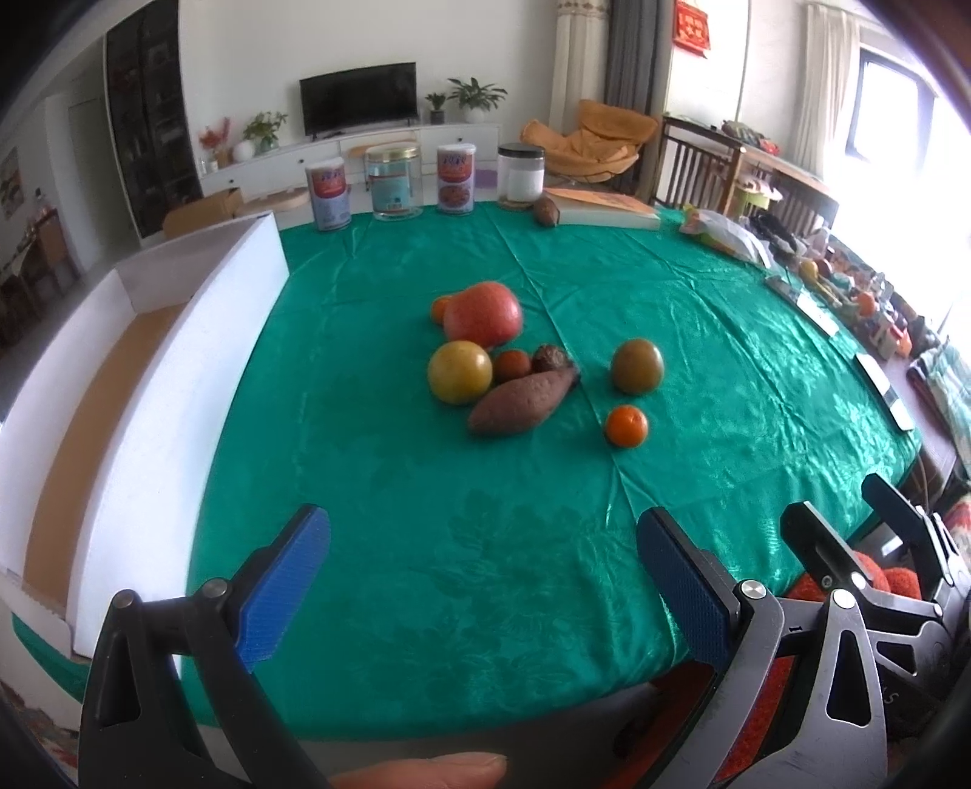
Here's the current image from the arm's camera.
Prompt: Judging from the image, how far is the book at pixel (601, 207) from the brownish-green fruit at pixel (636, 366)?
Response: 42.4 cm

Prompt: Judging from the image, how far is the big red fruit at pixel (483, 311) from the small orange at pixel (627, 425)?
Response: 14.5 cm

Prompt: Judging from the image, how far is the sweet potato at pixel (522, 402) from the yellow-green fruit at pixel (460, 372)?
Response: 5.2 cm

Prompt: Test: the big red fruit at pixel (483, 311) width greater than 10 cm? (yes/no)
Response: No

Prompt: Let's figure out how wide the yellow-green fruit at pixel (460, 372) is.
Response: 5.1 cm

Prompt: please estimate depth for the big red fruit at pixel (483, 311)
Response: 30.1 cm

